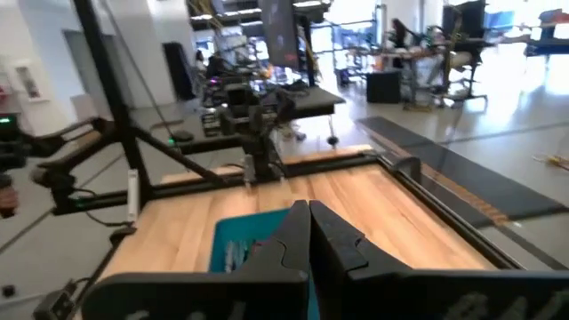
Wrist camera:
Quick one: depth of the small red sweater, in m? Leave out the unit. Not in view
